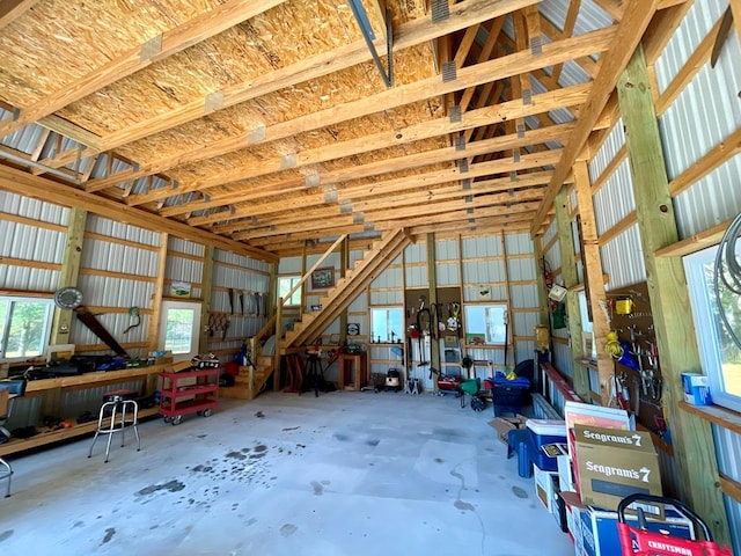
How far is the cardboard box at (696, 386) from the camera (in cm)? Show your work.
Edge pixels: (696, 372), (696, 405)
Actual size ~ 19.9 cm
Size in pixels = 405 - 372 = 33 px
Focal length ~ 310 px
Distance = focal length * actual size / size in pixels = 310 * 19.9 / 33 = 186.9 cm
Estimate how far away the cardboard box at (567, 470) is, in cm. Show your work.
Edge pixels: (562, 454), (568, 491)
Actual size ~ 30.3 cm
Size in pixels = sqrt((568 - 562)**2 + (491 - 454)**2) = 37 px
Distance = focal length * actual size / size in pixels = 310 * 30.3 / 37 = 253.9 cm
